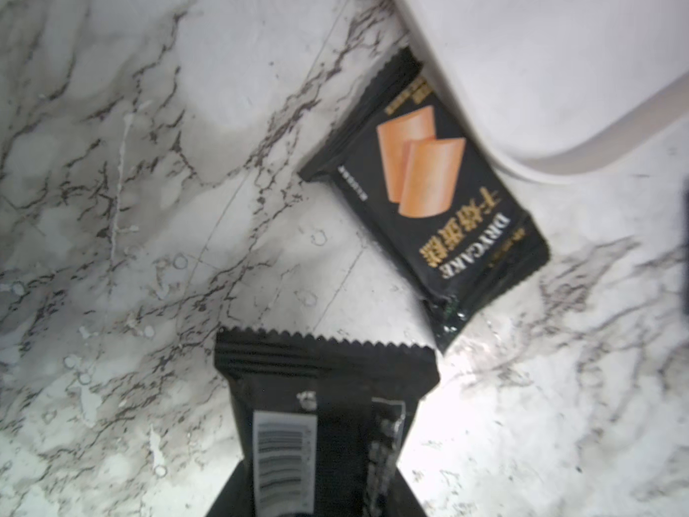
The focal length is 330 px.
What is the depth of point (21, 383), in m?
0.13
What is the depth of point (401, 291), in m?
0.12
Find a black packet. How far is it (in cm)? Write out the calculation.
Position in the image: (414, 177)
Edges: (351, 109), (501, 294)
Size in the image = √((501 − 351)² + (294 − 109)²) = 238 px
True size ≈ 7.8 cm
Depth = focal length × true size ÷ size in the image = 330 × 7.8 ÷ 238 = 10.8 cm
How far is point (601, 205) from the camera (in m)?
0.12
